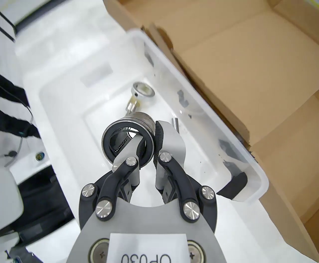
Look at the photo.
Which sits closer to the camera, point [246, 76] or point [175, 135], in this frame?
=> Point [175, 135]
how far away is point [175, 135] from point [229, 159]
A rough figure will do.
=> 13 centimetres
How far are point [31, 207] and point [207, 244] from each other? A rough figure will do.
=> 65 centimetres
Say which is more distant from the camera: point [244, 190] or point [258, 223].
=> Point [258, 223]
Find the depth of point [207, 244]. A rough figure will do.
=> 5 centimetres
